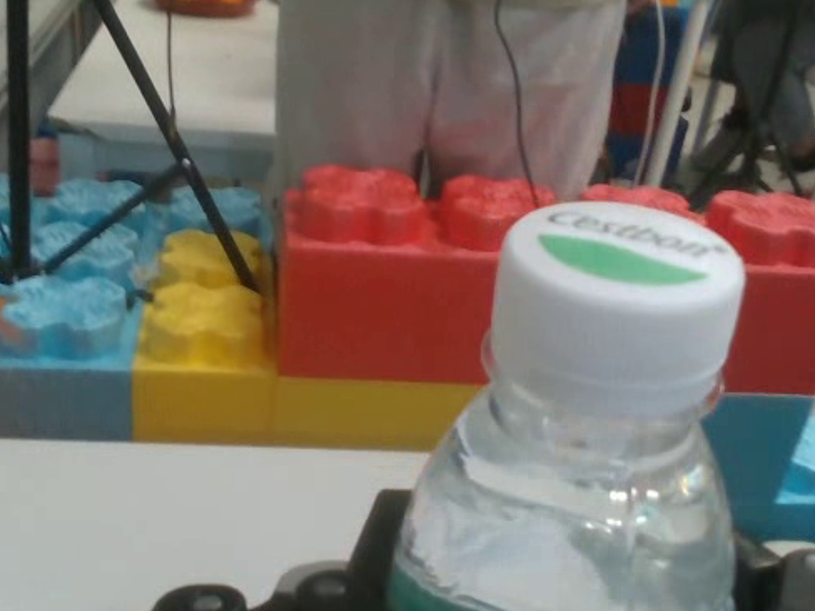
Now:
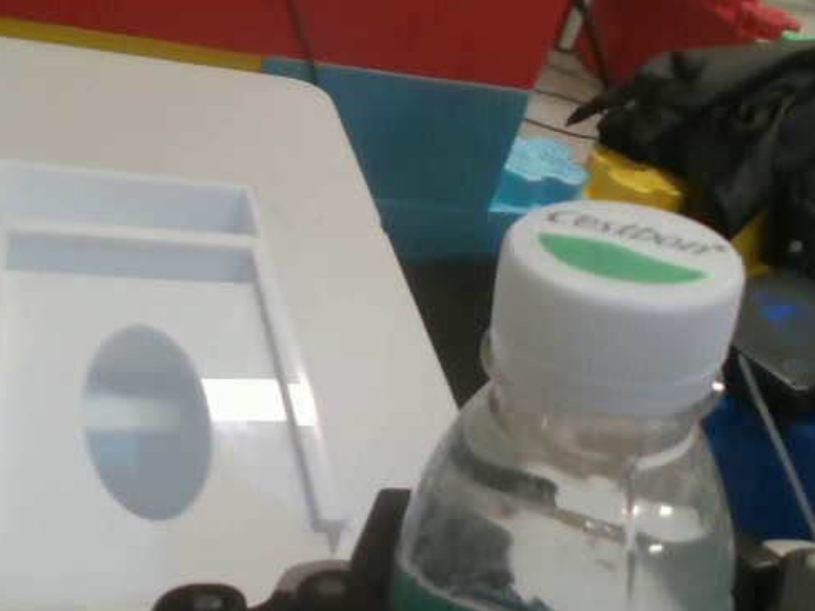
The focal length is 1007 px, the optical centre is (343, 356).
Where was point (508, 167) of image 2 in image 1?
[794, 459]
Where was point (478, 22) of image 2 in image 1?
[760, 343]
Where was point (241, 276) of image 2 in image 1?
out of view
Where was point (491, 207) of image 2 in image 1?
[779, 499]
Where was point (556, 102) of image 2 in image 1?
hidden
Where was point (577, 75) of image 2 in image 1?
hidden
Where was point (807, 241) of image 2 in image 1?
out of view
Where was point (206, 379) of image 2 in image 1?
out of view
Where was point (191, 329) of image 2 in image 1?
out of view
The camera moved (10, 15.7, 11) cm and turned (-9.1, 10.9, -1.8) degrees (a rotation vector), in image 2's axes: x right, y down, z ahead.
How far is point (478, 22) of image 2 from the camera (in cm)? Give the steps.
Match in image 1: (760, 343)
Lens distortion: small
With the camera's turn undone = (760, 343) rotated by (9.1, -10.9, 1.8) degrees = (556, 196)
Parallax in y = 196 - 22 = 174 px
Pixels from centre = 196 - 356 = -160 px
Depth = (focal length * move down - pixels from centre * move ahead) / parallax = (1007 * 15.7 - (-160) * 11) / 174 = (15809.9 - (-1760)) / 174 = 17569.9 / 174 = 101.0 cm
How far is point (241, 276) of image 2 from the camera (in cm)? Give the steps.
Match in image 1: out of view, so can't triangulate
Depth by eye ≈ 39.7 cm
